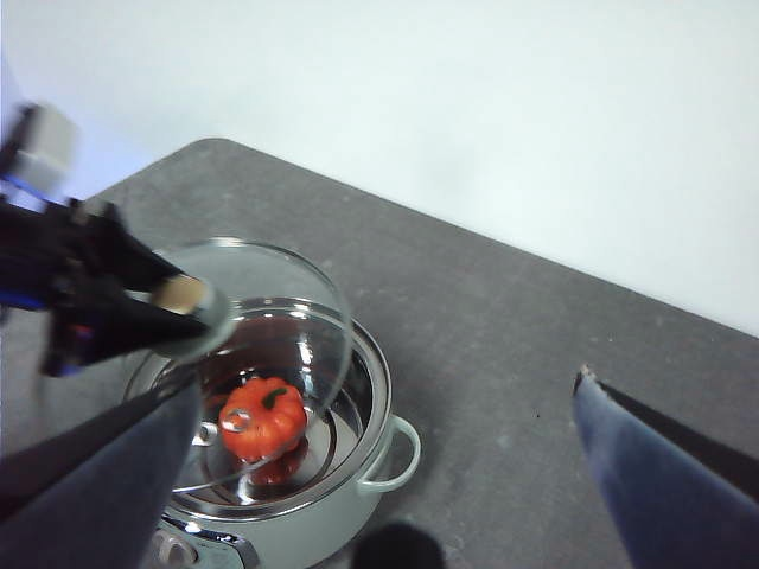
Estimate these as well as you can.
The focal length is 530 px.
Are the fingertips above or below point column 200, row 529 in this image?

above

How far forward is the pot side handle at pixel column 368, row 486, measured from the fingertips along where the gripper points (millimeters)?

232 millimeters

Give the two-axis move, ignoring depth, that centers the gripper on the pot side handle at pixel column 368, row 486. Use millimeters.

left by 16 millimeters, down by 241 millimeters

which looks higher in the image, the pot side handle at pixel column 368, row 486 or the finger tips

the finger tips

